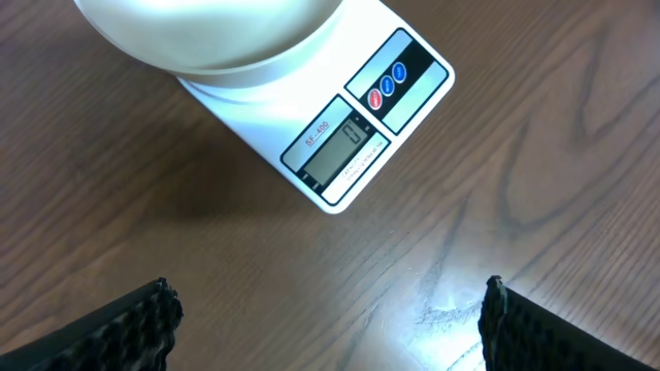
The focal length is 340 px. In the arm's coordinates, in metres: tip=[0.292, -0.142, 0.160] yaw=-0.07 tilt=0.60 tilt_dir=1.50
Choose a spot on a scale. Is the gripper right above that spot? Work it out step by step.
Scale: pixel (356, 145)
Spot straight below the gripper: (331, 258)
Gap right in the image ≈ 0.018 m
Gap up in the image ≈ 0.085 m
Image right, in the arm's axes = (cos(yaw), sin(yaw)) = (cos(-0.07), sin(-0.07)) = (0.998, -0.070)
Image up, in the arm's axes = (-sin(yaw), cos(yaw)) = (0.070, 0.998)
Move = gap right × image right + gap up × image up = 0.018 × (0.998, -0.070) + 0.085 × (0.070, 0.998) = (0.024, 0.084) m
Goal = tip + move = (0.292, -0.142) + (0.024, 0.084) = (0.316, -0.058) m
Length of the move = √(0.024² + 0.084²) = 0.087 m
Lined up (within 0.02 m)? 0.087 ≥ 0.02, so no
